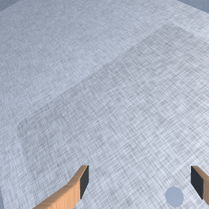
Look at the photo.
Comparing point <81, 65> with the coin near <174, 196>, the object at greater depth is point <81, 65>.
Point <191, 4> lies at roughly 1.756 m from the camera.
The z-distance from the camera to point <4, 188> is 0.323 m.
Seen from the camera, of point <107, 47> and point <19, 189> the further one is point <107, 47>.
